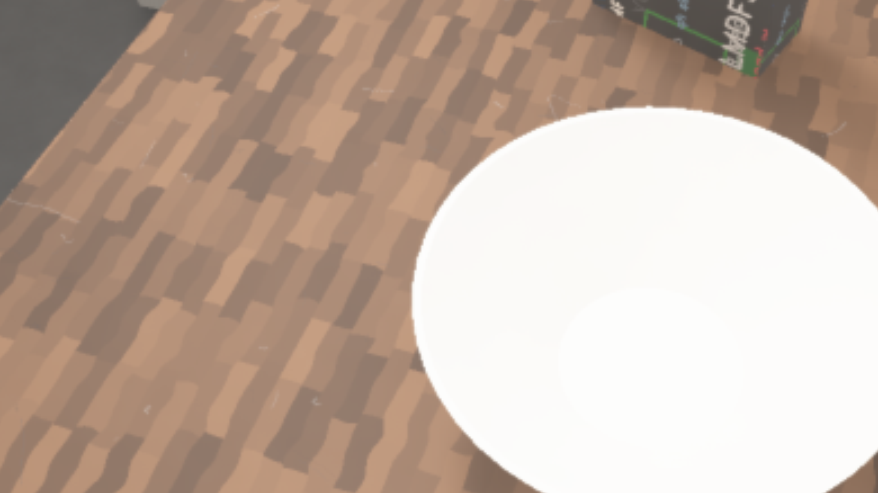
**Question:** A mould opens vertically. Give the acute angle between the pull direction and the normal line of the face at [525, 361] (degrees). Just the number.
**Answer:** 46

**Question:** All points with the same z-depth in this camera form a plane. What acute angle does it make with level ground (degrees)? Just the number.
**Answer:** 38

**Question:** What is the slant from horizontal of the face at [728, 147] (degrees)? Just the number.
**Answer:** 49

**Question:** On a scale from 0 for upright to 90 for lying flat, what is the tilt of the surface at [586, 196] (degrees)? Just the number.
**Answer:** 43

